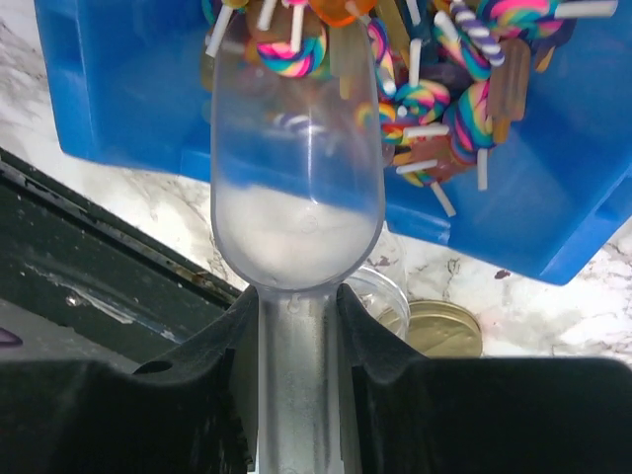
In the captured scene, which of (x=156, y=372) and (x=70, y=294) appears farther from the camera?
(x=70, y=294)

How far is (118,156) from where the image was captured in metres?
0.117

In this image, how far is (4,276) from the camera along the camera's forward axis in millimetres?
311

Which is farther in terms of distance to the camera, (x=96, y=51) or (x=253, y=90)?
(x=253, y=90)

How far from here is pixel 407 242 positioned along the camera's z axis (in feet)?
0.820

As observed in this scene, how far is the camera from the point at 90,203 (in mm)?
265

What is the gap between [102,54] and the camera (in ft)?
0.309

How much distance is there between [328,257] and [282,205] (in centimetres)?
2.2

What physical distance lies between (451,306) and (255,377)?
0.209m

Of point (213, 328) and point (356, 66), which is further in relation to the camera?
point (356, 66)

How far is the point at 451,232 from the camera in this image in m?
0.158

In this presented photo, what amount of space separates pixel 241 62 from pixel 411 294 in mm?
198

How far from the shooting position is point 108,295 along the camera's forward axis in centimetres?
31.7

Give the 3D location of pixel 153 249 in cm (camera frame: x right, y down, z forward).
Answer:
(-12.2, 0.7, 28.5)

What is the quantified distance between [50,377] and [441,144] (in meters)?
0.147

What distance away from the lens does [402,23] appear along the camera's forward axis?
0.439 feet

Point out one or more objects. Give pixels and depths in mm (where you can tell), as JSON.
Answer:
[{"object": "clear scoop", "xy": [296, 189]}, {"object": "candies", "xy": [425, 99], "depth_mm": 145}]

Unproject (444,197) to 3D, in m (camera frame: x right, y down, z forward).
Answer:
(0.051, -0.017, 0.156)
